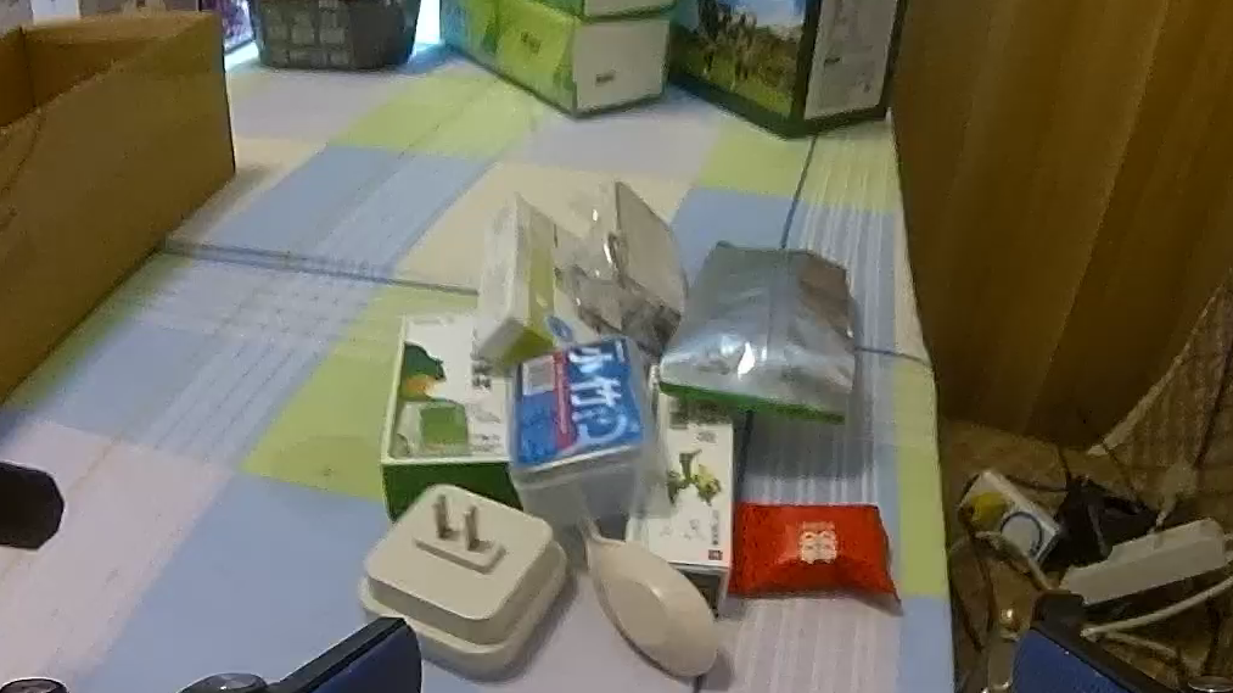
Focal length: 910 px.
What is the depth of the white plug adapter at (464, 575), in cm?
33.3
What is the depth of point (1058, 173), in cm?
88.5
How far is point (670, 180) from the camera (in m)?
0.643
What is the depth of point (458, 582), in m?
0.304
